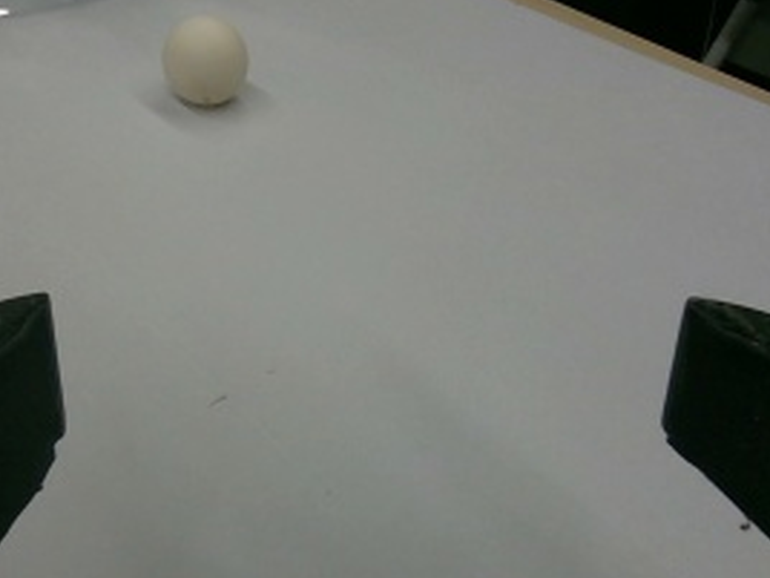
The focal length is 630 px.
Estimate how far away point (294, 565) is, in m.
0.15
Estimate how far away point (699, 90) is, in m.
0.38
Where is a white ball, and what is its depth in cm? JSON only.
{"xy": [205, 50], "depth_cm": 27.6}
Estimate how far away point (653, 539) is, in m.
0.17
